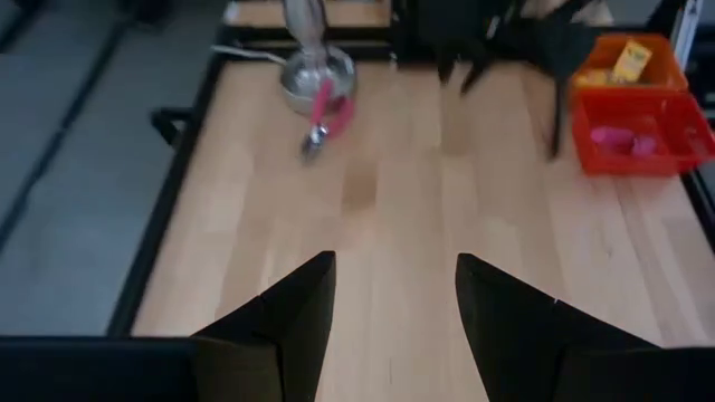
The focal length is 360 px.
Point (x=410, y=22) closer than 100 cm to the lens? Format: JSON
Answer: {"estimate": true}
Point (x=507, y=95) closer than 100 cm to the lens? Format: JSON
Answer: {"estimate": true}
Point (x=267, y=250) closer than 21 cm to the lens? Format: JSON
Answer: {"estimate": false}
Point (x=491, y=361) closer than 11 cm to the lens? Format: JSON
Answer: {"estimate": true}
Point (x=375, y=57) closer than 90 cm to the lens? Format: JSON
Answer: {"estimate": true}
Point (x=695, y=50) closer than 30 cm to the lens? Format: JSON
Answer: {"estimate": false}
